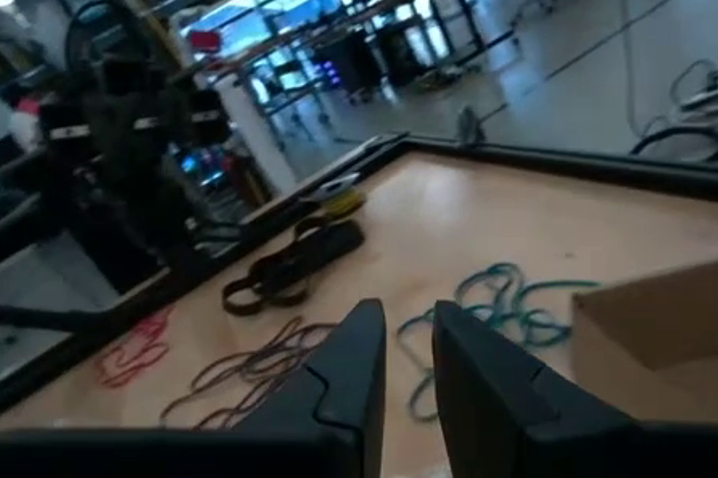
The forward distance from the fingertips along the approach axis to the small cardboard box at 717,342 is 12 centimetres.
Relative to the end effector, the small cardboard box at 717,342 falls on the right.
